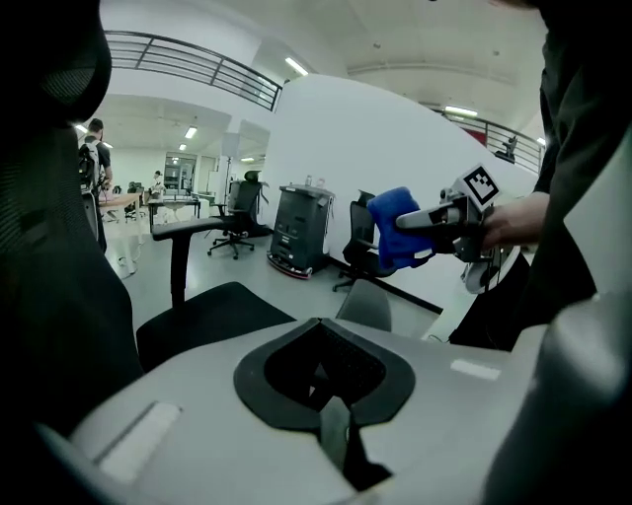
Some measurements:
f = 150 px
The additional distance from the camera to pixel (291, 165), beyond pixel (308, 200), is 3.4 feet.
The additional distance from the camera to pixel (329, 189), beyond pixel (295, 291), is 2.2 feet.
The additional distance from the camera to pixel (265, 222), beyond pixel (417, 231), is 9.0 feet.
The distance from the camera to pixel (300, 132) is 7.7 feet.
Straight-line distance, pixel (265, 222) to pixel (295, 291): 6.4 feet.
The estimated distance from pixel (291, 165) to pixel (308, 200) is 5.0 feet.
